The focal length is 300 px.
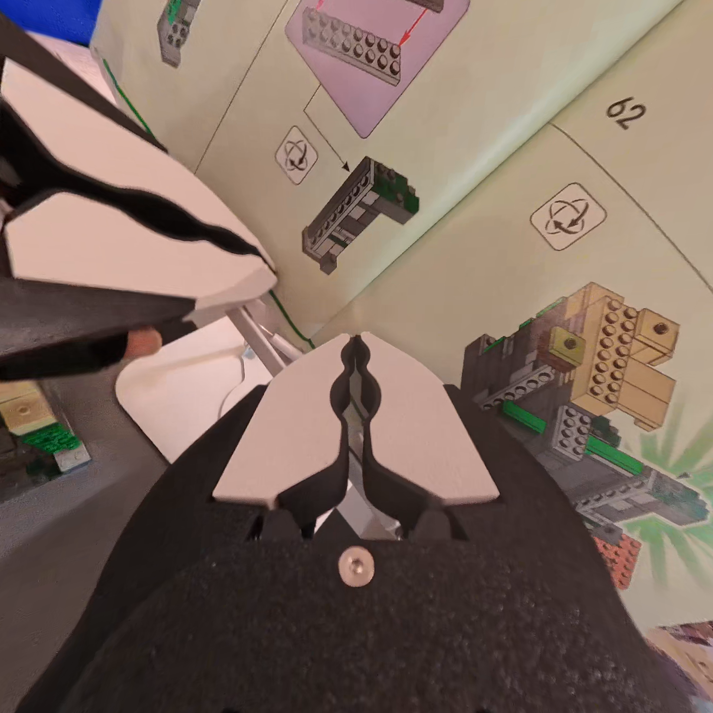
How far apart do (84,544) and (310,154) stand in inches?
11.43

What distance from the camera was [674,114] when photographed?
0.080m

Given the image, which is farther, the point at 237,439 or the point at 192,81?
the point at 192,81

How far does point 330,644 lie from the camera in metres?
0.041

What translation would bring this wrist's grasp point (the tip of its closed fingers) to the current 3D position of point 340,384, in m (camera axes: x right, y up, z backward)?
(-0.005, -0.018, 0.046)

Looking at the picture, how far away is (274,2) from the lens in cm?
10.8

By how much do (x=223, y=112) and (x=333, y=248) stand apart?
0.074 m

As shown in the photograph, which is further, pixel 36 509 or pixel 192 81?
pixel 36 509

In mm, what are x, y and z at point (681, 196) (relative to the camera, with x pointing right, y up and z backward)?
(89, 44, -82)

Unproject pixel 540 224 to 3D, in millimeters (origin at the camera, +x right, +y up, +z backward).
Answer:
(59, 42, -96)

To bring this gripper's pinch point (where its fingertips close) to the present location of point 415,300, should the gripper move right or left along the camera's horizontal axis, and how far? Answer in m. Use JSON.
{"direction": "right", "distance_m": 0.023}

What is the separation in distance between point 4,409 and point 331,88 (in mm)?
221

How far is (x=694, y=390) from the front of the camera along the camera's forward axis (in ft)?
0.305

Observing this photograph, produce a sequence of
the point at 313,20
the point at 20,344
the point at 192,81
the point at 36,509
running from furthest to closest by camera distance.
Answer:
the point at 36,509
the point at 192,81
the point at 313,20
the point at 20,344

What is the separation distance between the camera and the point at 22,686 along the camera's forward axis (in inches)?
6.95

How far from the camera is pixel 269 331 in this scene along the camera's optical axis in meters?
0.149

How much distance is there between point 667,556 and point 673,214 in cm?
12.5

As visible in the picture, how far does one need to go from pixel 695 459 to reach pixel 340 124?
16.9cm

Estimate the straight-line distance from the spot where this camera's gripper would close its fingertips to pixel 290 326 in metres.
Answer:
0.033

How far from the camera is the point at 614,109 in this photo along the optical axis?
0.086 m

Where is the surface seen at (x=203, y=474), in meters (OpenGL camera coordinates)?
(-0.035, -0.027, -0.068)

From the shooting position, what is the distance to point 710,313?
0.086m

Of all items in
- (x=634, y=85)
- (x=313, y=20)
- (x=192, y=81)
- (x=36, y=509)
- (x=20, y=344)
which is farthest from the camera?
(x=36, y=509)

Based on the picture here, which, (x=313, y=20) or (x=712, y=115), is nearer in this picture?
(x=712, y=115)

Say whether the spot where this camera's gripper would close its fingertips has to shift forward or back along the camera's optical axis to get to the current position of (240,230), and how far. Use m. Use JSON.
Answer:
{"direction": "back", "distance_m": 0.021}

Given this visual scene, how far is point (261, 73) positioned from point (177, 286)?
0.300 ft

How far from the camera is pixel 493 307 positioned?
10.6 centimetres
